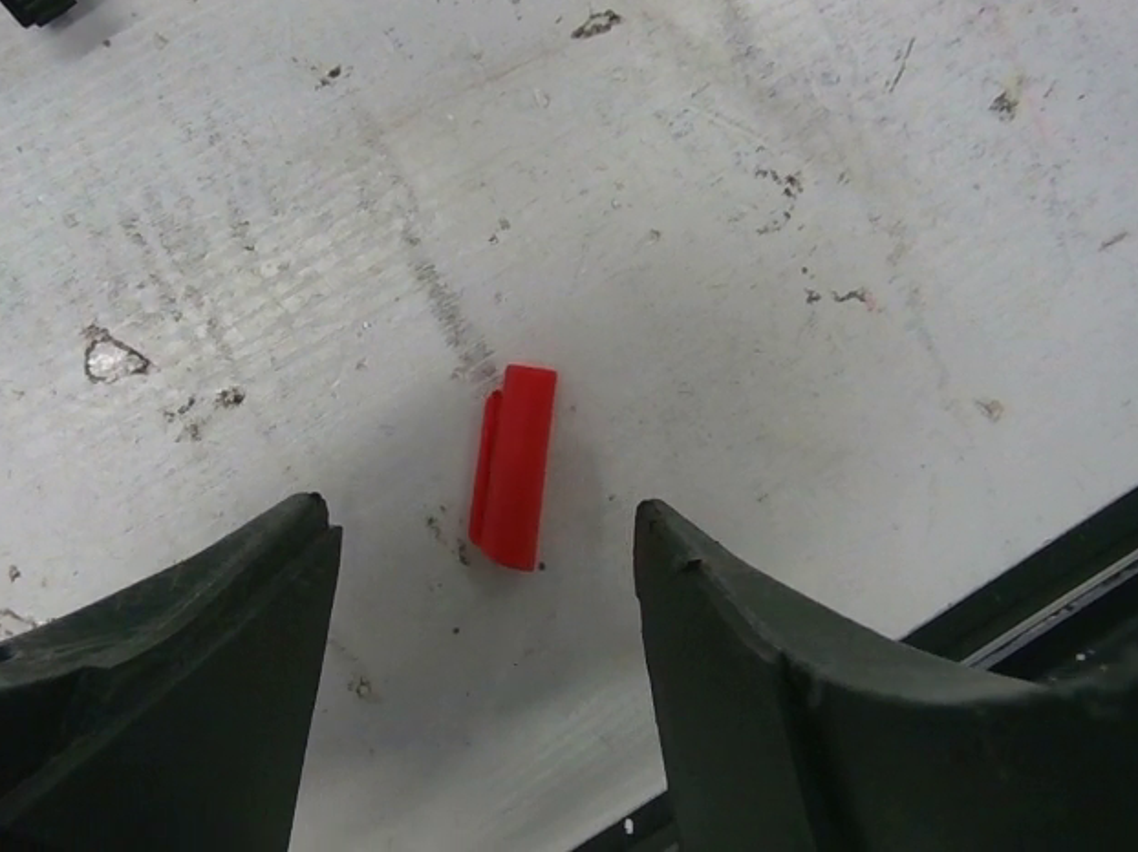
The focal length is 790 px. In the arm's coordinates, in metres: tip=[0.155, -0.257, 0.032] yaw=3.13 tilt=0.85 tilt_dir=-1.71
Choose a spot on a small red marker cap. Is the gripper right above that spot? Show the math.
Small red marker cap: pixel (518, 408)
Going straight down, the gripper lands at: (469, 499)
Offset right in the image ~ 0.009 m
Offset up in the image ~ 0.019 m
Image right, in the arm's axes = (cos(yaw), sin(yaw)) = (cos(3.13), sin(3.13)) = (-1.000, 0.012)
Image up, in the arm's axes = (-sin(yaw), cos(yaw)) = (-0.012, -1.000)
Move = offset right * image right + offset up * image up = 0.009 * (-1.000, 0.012) + 0.019 * (-0.012, -1.000) = (-0.009, -0.019) m
Goal = tip + move = (0.155, -0.257) + (-0.009, -0.019) = (0.146, -0.276) m
Length of the move = sqrt((-0.009)**2 + (-0.019)**2) = 0.021 m
Lined up (within 0.02 m)? 0.021 >= 0.02, so no
